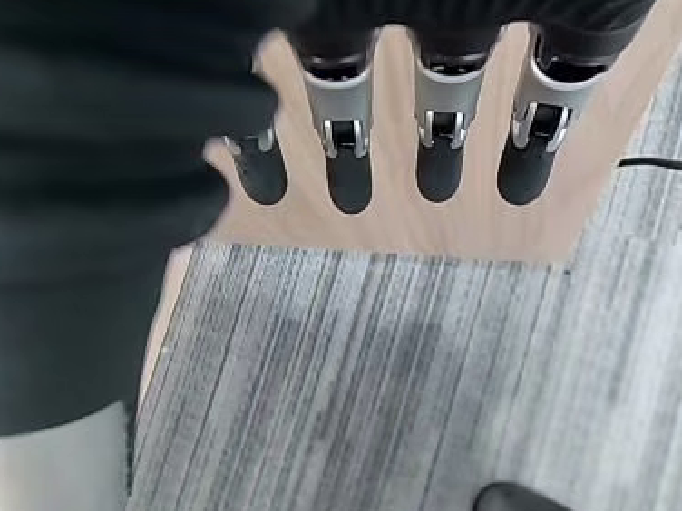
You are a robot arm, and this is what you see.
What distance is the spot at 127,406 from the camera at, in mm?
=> about 77 millimetres
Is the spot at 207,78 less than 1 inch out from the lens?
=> no
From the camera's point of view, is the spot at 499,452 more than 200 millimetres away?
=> yes
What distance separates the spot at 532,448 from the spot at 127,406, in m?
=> about 0.578 metres
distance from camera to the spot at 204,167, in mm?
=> about 71 millimetres
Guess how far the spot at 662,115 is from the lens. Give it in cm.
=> about 65.4 centimetres
